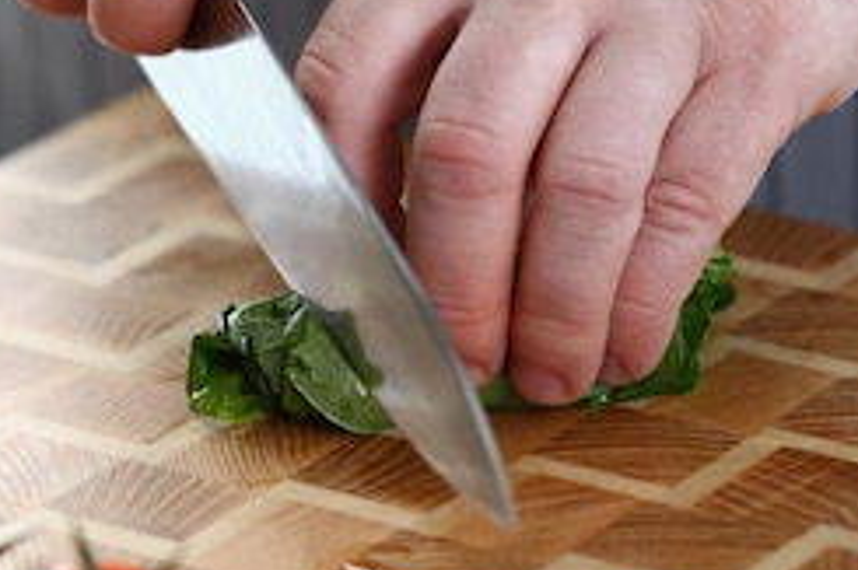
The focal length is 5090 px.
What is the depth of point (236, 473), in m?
1.029
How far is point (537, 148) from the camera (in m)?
1.009
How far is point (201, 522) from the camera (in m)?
1.008
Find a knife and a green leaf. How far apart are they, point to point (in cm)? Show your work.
Knife: pixel (323, 232), depth ≈ 100.7 cm
Green leaf: pixel (341, 379), depth ≈ 102.7 cm
Offset across the image ≈ 3.0 cm
Depth offset = 102.7 - 100.7 = 2.0 cm
Total distance = √(offset across the image² + depth offset²) = √(3.0² + 2.0²) = 3.6 cm
